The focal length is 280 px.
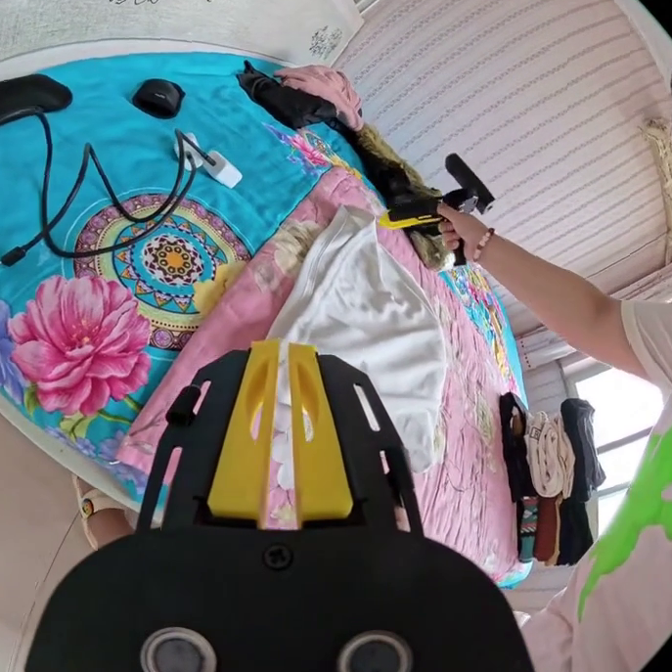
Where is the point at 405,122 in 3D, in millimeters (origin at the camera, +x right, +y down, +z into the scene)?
(589, -1599, 1717)

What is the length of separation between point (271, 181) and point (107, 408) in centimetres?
50.8

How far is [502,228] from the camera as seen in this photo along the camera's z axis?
209.9 cm

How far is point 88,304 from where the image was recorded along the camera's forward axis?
0.195m

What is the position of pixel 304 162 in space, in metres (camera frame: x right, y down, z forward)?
(-0.068, -0.459, 0.647)

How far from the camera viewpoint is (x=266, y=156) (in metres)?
0.531

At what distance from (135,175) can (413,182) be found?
107.0cm

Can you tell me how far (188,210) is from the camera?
1.035 ft

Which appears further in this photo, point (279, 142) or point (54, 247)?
point (279, 142)

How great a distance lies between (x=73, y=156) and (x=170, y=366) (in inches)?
12.93

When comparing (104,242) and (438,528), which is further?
(438,528)

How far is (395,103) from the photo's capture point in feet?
5.314

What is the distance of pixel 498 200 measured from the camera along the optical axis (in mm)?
1940

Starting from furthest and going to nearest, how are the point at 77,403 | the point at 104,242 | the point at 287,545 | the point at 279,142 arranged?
the point at 279,142, the point at 104,242, the point at 77,403, the point at 287,545

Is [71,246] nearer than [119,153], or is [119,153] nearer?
[71,246]

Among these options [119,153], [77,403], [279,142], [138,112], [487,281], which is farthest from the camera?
[487,281]

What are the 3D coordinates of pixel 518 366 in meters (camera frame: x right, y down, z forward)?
(1.499, 0.233, 1.997)

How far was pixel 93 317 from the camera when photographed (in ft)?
0.644

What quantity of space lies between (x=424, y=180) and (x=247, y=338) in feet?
7.494

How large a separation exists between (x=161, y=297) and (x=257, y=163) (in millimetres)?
406

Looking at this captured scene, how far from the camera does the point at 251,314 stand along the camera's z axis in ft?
1.037

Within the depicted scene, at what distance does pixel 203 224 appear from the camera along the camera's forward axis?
0.332 meters

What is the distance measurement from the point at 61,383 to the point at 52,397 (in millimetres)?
19
